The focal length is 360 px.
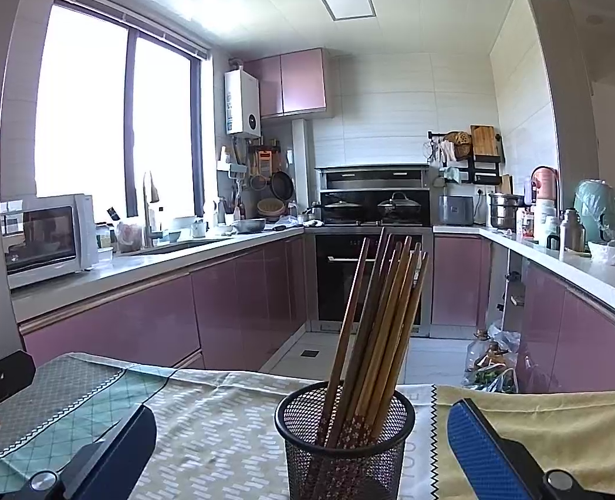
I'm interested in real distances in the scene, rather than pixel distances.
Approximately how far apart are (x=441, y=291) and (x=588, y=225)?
125.2 centimetres

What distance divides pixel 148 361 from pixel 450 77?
3006mm

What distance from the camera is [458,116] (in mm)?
2692

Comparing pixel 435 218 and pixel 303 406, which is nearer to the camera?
pixel 303 406

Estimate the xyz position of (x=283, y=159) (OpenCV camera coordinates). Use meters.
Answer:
(-0.212, -0.807, 3.147)

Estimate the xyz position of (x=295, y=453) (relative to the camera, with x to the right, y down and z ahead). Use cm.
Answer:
(-0.7, 12.0, 18.9)

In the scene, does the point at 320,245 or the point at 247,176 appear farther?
the point at 247,176

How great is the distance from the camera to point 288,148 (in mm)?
3131

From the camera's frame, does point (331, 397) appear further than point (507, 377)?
No

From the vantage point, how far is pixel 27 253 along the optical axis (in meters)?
0.82

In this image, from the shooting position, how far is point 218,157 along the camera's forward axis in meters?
2.56

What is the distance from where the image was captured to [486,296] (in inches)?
88.78

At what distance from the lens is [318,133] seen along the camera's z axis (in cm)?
306.1

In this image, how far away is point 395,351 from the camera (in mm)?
244

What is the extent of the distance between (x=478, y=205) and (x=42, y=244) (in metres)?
2.69

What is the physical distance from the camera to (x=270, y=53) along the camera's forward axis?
274.2 centimetres

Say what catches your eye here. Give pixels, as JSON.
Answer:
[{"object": "black mesh holder", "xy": [346, 479]}]

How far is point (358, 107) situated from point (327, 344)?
197.8cm
